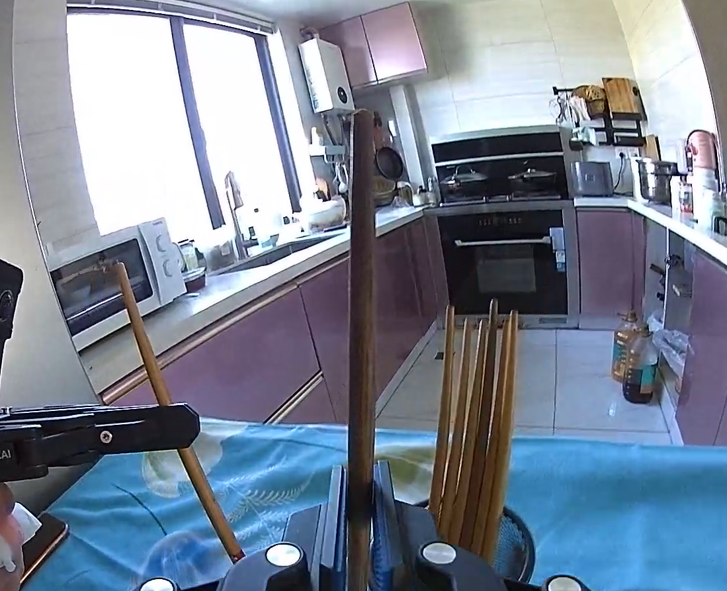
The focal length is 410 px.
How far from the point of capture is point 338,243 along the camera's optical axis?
1518 millimetres

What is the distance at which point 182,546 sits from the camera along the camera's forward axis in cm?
30.4

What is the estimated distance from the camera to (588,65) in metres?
2.11

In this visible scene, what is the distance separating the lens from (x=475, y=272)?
2.39m

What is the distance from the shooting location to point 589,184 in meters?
2.03

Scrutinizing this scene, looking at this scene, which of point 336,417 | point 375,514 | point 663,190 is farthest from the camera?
point 663,190

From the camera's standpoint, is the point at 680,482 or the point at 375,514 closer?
the point at 375,514

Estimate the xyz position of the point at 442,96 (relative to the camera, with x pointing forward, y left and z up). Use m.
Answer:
(2.613, -0.548, 1.433)

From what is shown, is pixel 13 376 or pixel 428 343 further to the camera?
pixel 428 343

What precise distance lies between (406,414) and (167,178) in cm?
148.9

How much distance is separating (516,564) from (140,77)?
2.02m

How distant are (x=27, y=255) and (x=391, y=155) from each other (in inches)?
104.15

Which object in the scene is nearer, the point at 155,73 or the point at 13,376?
the point at 13,376

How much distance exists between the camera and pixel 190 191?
171.9 cm

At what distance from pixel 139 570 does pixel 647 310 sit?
2.16 m

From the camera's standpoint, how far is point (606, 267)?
6.643ft

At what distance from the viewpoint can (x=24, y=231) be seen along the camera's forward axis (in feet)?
1.48

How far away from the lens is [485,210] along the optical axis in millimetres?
2257

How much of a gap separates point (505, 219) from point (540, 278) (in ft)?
1.29

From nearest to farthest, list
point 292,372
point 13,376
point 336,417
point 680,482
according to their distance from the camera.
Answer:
point 680,482 < point 13,376 < point 292,372 < point 336,417

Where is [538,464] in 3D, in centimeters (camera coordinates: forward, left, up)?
(32.2, -16.1, -14.7)

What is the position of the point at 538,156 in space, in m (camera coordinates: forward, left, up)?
(2.297, -1.083, 0.918)

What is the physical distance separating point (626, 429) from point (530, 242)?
1204 millimetres
